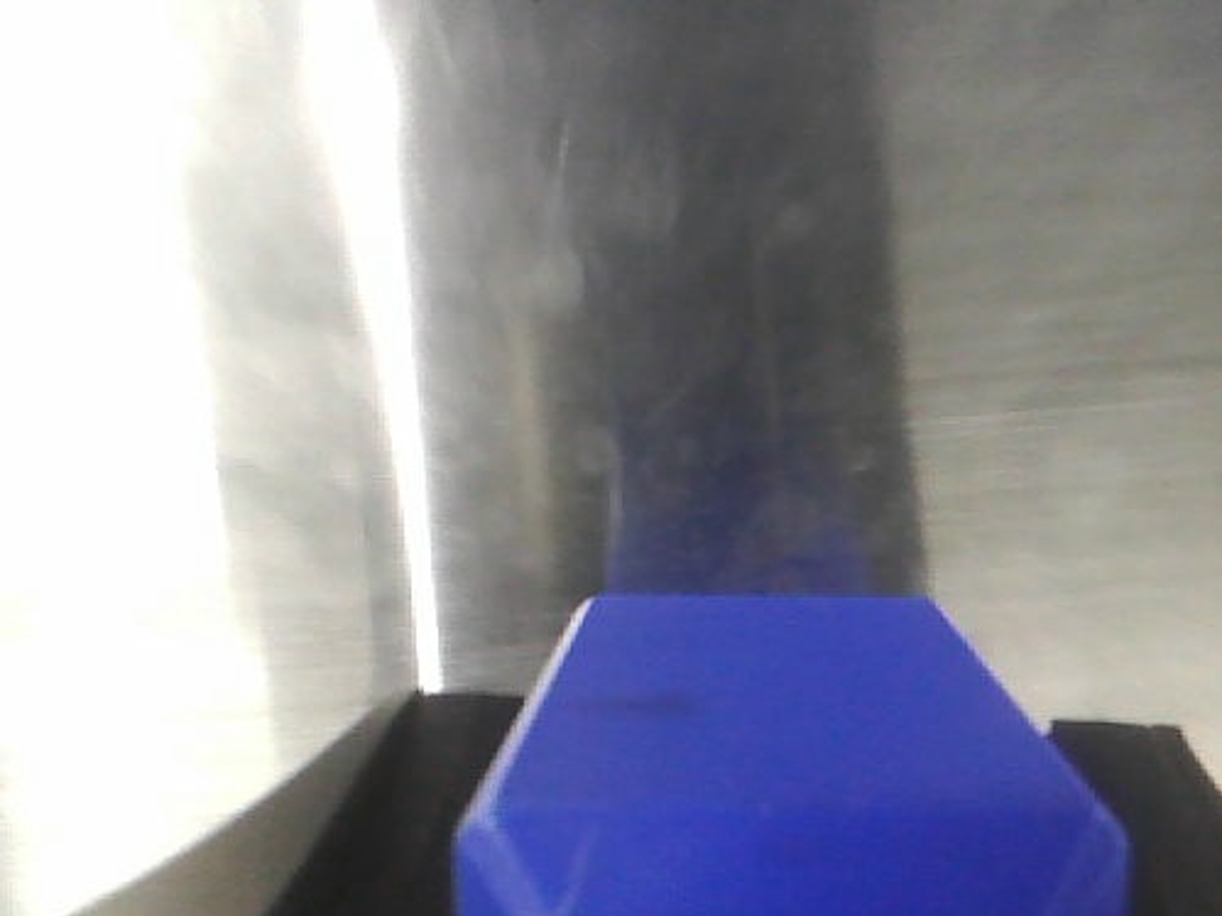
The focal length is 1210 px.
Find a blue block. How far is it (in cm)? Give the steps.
Position in the image: (792, 892)
Opposite edges: (456, 885), (1125, 885)
Size in pixels = 1125 - 456 = 669 px
Physical size ≈ 4.2 cm
Distance = focal length · physical size / size in pixels = 1210 · 4.2 / 669 = 7.6 cm
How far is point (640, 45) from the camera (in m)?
0.158
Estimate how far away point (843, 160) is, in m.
0.163
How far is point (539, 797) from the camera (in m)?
0.078
